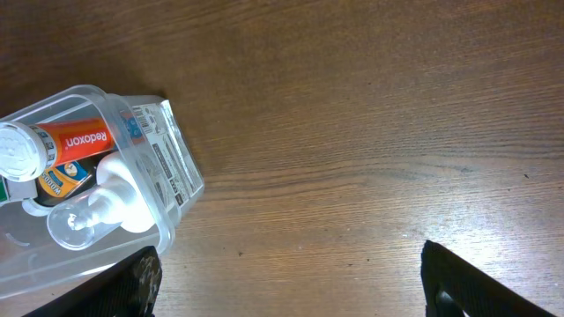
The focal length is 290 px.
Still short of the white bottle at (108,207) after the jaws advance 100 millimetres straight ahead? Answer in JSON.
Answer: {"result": false}
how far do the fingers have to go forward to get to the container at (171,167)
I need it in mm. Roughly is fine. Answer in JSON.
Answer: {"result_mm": 149}
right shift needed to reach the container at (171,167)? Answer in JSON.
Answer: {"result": false}
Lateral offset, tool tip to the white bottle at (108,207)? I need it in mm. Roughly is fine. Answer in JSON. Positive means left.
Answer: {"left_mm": 110}
